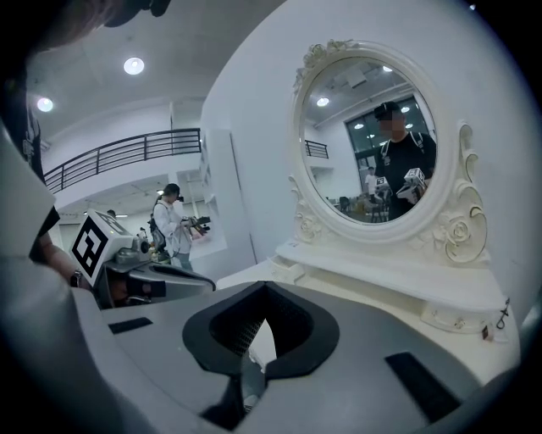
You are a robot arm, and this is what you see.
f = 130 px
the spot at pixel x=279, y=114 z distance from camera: 21 inches
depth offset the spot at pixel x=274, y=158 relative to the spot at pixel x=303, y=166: 6 inches
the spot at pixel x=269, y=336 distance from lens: 10 inches
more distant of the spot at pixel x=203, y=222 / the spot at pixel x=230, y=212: the spot at pixel x=203, y=222
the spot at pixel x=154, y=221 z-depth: 47 inches
